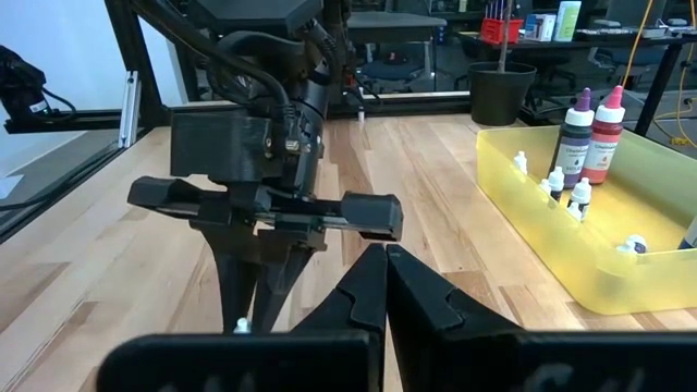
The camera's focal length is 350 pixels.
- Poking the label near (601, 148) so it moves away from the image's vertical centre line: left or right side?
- left
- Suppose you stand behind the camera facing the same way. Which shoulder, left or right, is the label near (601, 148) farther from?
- left
